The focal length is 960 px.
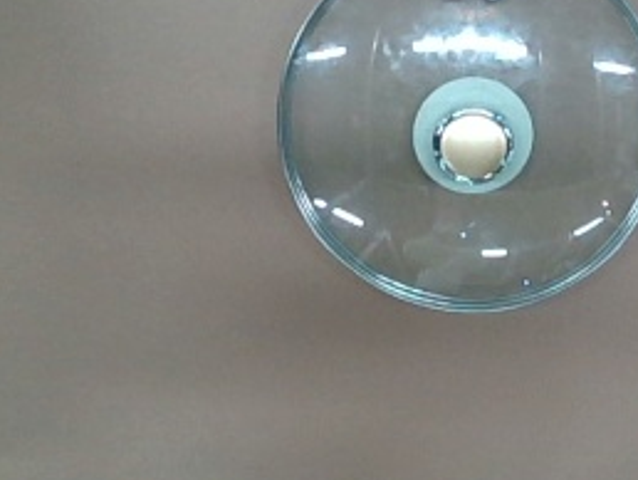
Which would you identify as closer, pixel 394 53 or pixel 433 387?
pixel 394 53

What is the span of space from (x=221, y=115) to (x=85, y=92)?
8.3 cm

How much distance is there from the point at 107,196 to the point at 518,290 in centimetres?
26.4

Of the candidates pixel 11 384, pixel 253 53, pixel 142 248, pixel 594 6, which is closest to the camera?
pixel 594 6

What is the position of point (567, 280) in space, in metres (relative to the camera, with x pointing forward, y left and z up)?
(0.593, -0.156, -0.026)

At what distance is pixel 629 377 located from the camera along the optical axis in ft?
2.014

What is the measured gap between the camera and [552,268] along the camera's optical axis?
59.5 centimetres

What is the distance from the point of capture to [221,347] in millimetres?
642

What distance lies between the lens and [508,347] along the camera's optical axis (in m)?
0.618

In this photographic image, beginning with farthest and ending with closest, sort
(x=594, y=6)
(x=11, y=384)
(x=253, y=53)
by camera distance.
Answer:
(x=11, y=384)
(x=253, y=53)
(x=594, y=6)

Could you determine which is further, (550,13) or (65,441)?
(65,441)

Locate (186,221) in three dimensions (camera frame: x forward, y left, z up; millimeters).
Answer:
(617, 81, 12)

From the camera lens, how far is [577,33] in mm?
549

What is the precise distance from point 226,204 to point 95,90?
10.5cm

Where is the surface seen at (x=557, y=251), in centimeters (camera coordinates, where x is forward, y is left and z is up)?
(59.1, -15.0, -0.7)

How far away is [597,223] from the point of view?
0.583m

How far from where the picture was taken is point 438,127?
564 mm

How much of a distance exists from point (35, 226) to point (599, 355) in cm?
36.9

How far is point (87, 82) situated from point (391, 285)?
0.734 ft

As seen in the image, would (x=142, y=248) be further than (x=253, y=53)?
Yes

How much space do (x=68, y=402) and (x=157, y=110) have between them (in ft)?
0.687

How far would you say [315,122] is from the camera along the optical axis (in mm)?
585

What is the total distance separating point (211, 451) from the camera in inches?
26.24
